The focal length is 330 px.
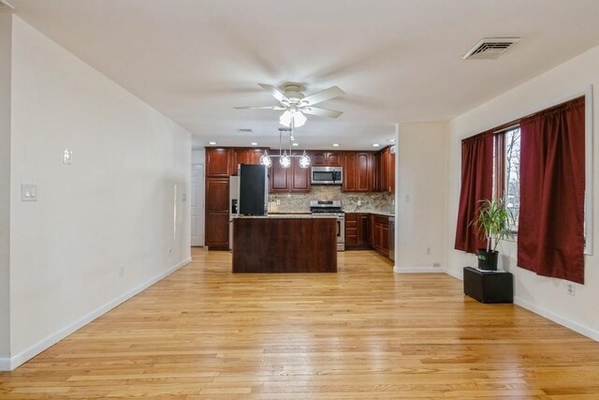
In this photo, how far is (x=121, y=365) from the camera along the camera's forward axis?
7.48 ft

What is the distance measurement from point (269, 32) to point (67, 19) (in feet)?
4.54

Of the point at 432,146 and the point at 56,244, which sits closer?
the point at 56,244

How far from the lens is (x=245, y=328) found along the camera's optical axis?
9.70 feet

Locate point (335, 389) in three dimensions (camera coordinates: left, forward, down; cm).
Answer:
(-22, 200, 115)

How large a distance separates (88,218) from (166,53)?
5.42 ft

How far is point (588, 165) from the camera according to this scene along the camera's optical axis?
2.75 meters

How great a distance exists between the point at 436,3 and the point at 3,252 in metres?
3.26

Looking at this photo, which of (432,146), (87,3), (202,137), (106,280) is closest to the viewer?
(87,3)

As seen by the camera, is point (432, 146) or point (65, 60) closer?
point (65, 60)

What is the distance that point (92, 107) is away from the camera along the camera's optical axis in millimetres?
3092

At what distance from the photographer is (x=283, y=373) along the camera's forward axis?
85.9 inches

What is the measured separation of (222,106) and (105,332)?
2.86 metres

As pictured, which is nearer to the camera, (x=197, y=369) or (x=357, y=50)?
(x=197, y=369)

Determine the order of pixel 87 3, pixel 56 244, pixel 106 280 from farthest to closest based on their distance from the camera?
pixel 106 280, pixel 56 244, pixel 87 3

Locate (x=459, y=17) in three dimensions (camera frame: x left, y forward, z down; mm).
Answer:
(-1083, 2223, -1239)

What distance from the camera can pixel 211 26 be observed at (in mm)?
2346

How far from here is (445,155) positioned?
529 centimetres

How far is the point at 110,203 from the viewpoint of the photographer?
341cm

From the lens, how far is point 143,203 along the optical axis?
13.6 ft

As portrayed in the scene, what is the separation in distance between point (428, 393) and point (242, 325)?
1678mm

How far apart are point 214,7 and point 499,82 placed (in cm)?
298

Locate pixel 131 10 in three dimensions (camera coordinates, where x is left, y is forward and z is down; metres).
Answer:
(1.11, 2.16, -1.24)
